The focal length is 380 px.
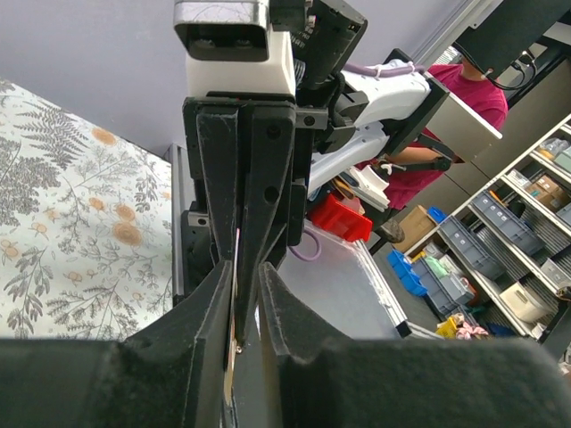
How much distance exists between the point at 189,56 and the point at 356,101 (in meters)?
0.19

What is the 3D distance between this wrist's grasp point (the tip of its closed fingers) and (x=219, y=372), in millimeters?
62

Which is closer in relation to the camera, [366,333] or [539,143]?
[366,333]

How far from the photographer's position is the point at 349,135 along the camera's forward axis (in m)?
0.35

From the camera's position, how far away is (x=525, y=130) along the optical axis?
417.0 cm

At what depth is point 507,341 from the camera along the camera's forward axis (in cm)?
3.6

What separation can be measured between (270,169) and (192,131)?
48mm

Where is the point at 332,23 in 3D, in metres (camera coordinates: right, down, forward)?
(0.029, -0.120, 0.245)

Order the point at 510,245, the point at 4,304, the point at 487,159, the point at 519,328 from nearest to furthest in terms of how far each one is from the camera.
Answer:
1. the point at 4,304
2. the point at 519,328
3. the point at 510,245
4. the point at 487,159

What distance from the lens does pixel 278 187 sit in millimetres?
205

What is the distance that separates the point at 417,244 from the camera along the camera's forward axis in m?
4.37

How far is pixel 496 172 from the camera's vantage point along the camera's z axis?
4.23m

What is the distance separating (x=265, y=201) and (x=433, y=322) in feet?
12.90

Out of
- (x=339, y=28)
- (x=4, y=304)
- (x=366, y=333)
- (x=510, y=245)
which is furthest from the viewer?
(x=510, y=245)

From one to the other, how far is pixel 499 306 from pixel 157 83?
3.78 m

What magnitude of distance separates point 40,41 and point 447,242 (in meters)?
4.24

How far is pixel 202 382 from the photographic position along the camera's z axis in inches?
2.40

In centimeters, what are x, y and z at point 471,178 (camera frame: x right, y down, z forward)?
(208.7, -39.9, 452.3)

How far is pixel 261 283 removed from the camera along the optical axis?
11.6 cm

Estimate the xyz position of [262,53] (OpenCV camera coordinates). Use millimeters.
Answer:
(-12, -80, 190)

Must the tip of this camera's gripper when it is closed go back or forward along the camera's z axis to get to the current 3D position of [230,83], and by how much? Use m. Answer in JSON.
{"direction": "forward", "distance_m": 0.058}

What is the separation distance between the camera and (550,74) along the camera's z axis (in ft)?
14.02

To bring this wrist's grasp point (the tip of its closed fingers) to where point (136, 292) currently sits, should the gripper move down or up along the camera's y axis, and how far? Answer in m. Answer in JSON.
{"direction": "down", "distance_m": 0.067}

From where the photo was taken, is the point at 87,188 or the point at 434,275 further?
the point at 434,275

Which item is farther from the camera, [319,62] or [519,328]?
[519,328]

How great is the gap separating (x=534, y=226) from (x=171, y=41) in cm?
406.4

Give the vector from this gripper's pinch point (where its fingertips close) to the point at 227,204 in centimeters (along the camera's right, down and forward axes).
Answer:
(-1.5, -2.5, 5.6)
